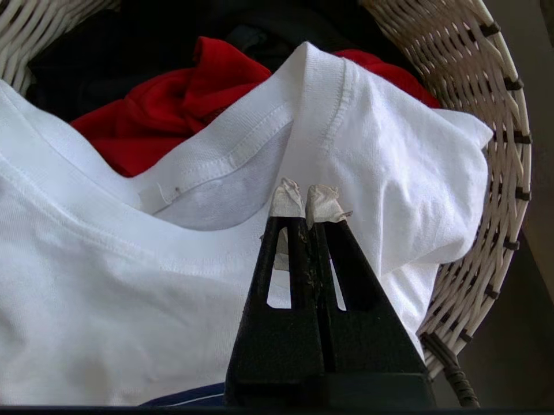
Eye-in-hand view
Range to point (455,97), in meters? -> 0.290
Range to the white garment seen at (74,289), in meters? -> 0.138
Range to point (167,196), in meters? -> 0.159
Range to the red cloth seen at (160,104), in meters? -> 0.181
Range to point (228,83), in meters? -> 0.187
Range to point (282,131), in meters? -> 0.154
